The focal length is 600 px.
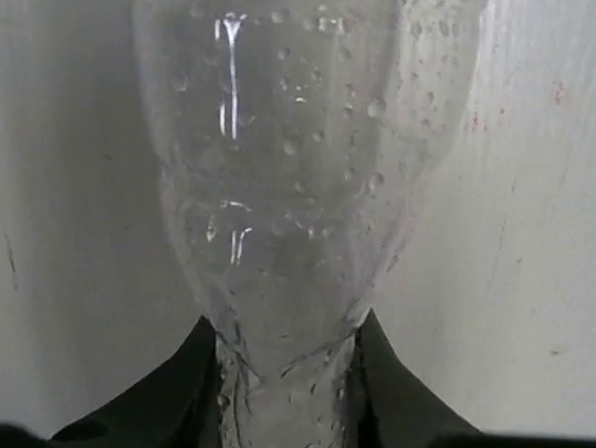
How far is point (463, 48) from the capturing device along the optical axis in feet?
0.457

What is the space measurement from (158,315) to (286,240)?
8.2 centimetres

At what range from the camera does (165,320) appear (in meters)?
0.168

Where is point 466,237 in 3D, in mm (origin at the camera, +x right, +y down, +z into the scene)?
(45, 4, 160)

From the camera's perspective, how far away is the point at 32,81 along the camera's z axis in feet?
0.469

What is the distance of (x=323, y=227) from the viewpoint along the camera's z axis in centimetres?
9.9

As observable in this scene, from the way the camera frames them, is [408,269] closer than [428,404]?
No

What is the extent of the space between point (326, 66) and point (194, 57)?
20mm

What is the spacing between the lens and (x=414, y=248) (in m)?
0.160

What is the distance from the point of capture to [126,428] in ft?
0.270

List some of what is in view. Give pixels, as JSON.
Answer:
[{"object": "clear bottle", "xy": [306, 106]}]

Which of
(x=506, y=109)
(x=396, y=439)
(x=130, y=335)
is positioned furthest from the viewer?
(x=130, y=335)

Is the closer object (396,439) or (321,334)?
(396,439)

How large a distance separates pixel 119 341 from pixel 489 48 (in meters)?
0.125

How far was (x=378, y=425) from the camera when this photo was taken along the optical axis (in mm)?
78

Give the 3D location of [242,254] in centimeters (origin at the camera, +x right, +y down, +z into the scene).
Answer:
(-0.9, 0.5, 9.9)

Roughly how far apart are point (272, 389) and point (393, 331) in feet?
0.240

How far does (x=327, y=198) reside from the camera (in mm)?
98
